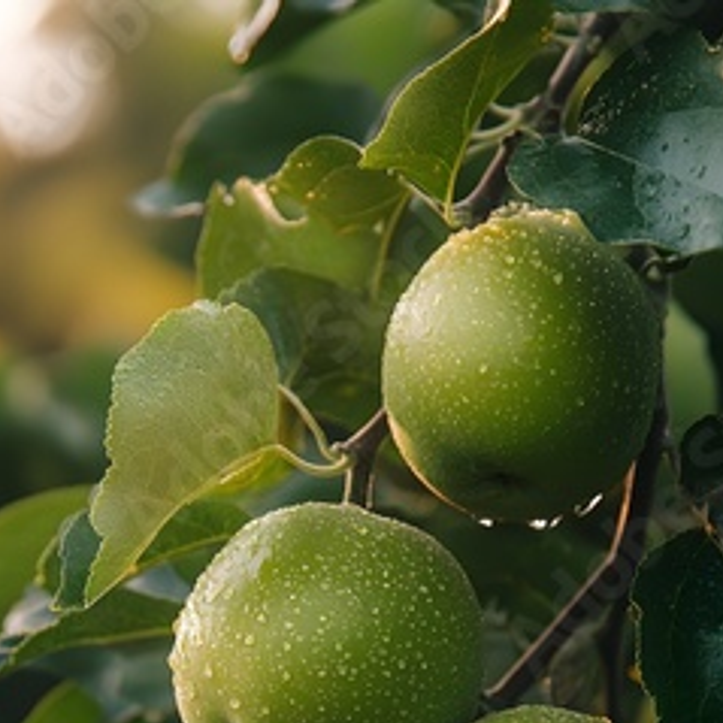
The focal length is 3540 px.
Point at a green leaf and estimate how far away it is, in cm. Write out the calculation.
Location: (183, 428)
Opposite edges: (89, 600), (246, 310)
Size in pixels = sqrt((246 - 89)^2 + (600 - 310)^2) = 330 px
Actual size ≈ 7.3 cm
Depth = focal length * actual size / size in pixels = 3540 * 7.3 / 330 = 78.3 cm
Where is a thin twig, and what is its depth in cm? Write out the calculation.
Location: (539, 116)
Opposite edges: (464, 225), (612, 13)
Size in pixels = sqrt((612 - 464)^2 + (225 - 13)^2) = 259 px
Actual size ≈ 6.0 cm
Depth = focal length * actual size / size in pixels = 3540 * 6.0 / 259 = 82.0 cm
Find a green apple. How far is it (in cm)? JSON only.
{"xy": [328, 657], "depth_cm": 77.2}
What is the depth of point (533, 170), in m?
0.77
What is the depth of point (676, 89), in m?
0.77
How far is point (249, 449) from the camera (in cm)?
80.1
